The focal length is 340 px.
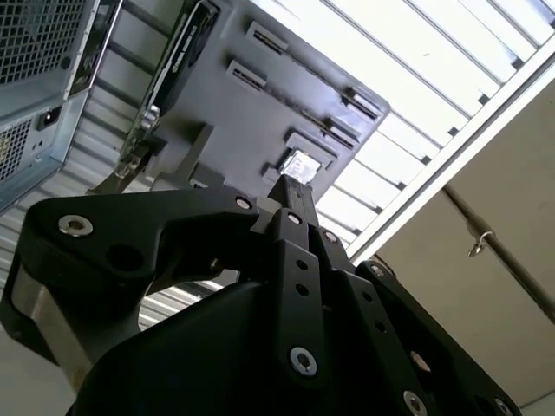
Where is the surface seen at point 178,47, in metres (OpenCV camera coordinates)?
(-0.071, -0.116, 0.248)

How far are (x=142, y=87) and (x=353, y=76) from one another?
0.208 meters

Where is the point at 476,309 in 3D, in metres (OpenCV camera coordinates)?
(1.005, 0.515, 1.708)

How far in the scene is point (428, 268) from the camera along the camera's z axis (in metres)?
1.550

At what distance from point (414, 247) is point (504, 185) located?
0.418 meters

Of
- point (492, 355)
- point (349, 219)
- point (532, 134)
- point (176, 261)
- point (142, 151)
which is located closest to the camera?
point (176, 261)

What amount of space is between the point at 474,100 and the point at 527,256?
1502 millimetres

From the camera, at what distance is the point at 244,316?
76 millimetres

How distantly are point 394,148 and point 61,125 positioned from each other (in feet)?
1.152

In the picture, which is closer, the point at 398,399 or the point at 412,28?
the point at 398,399

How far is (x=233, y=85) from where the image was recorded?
330 mm

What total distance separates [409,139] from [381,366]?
0.337 meters

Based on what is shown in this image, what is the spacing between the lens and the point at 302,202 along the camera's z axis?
0.467ft

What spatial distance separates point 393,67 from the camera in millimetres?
327

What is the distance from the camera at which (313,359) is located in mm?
64

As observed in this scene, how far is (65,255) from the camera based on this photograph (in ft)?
0.208

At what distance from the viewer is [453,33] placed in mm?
311

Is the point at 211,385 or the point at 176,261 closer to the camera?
the point at 211,385

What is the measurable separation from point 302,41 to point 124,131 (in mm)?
206

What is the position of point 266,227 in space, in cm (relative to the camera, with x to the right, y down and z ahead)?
(-0.3, 0.7, 11.5)

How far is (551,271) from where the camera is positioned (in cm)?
153.9

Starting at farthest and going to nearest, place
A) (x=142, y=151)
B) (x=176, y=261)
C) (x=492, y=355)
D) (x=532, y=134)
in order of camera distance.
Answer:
(x=492, y=355)
(x=532, y=134)
(x=142, y=151)
(x=176, y=261)
